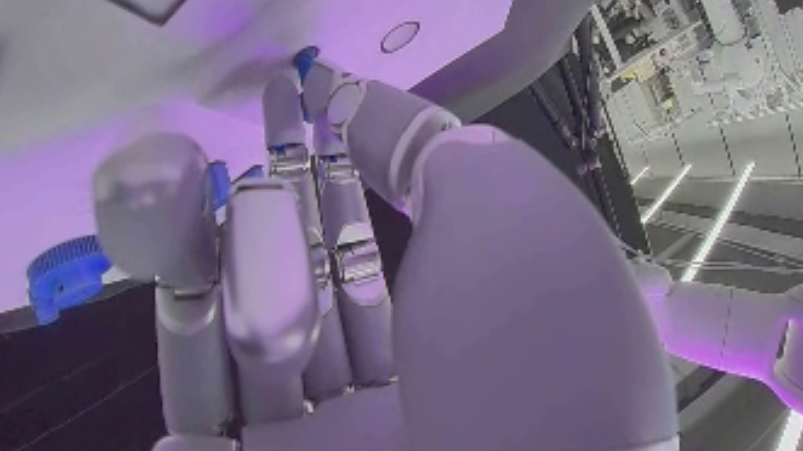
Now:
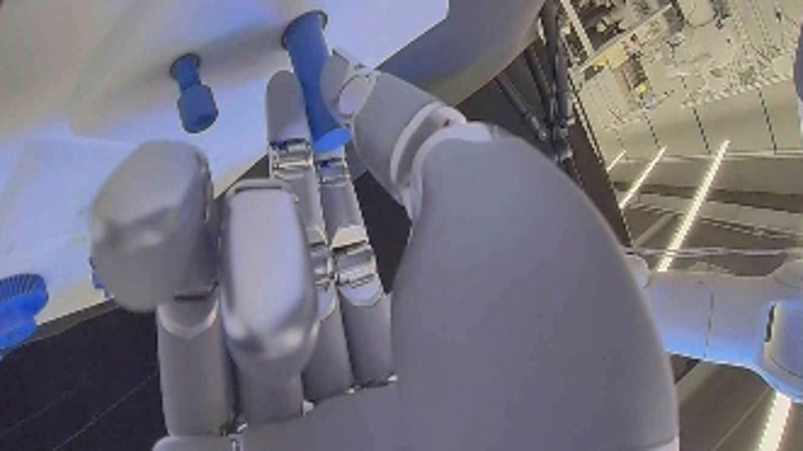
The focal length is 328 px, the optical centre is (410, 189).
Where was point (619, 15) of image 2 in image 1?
[649, 28]
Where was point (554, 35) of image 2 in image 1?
[587, 47]
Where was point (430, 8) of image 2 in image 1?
[491, 21]
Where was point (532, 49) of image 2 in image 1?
[565, 61]
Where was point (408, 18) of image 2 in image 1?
[473, 29]
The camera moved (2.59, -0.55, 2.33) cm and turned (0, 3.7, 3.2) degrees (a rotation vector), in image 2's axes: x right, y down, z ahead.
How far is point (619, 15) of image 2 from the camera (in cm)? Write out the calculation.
Match in image 1: (649, 28)
Lens distortion: too large to triangulate
Depth by eye: about 307.6 cm
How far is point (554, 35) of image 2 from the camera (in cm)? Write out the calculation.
Match in image 1: (587, 47)
Lens distortion: too large to triangulate
Depth by eye: about 57.8 cm
